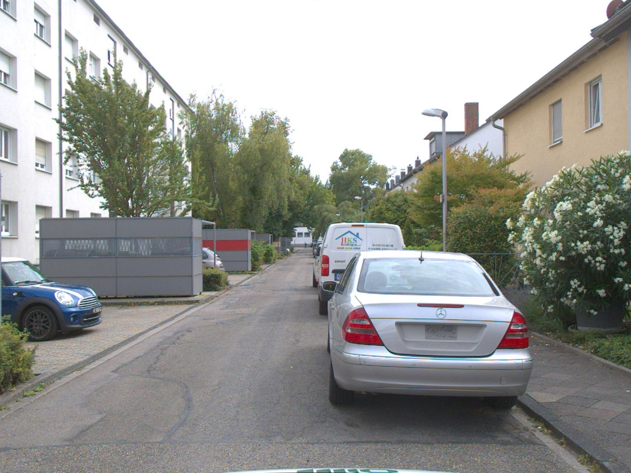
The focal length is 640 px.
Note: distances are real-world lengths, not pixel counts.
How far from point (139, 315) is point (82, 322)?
3828 millimetres

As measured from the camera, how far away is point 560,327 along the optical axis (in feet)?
31.0

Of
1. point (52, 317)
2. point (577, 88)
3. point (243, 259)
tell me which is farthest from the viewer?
point (243, 259)

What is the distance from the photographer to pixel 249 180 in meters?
48.5

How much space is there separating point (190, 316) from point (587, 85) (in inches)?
462

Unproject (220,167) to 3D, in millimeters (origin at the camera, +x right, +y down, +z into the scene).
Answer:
(-7492, -5145, 50032)

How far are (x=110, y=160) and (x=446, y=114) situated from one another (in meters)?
13.4

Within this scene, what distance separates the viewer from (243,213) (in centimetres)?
5116

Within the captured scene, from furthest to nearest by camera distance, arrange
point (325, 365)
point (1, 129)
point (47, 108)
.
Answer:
point (47, 108) > point (1, 129) > point (325, 365)

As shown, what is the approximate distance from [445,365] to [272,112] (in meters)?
62.2

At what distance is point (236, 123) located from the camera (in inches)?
1985

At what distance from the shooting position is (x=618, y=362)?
24.1 feet

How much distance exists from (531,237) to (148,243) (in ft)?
41.4

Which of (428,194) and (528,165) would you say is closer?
(428,194)

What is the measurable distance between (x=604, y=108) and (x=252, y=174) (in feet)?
117

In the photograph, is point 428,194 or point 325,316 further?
point 428,194

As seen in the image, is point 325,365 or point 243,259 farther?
point 243,259

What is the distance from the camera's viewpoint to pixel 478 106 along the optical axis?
127ft

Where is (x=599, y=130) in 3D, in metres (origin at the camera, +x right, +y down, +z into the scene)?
(7.16, -2.56, 16.09)

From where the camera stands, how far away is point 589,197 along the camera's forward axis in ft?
30.7

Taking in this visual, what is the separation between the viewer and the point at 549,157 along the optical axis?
1948 cm

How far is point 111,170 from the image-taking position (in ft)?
68.5

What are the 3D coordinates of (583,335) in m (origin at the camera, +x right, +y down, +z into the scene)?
(3.74, 1.32, 8.91)
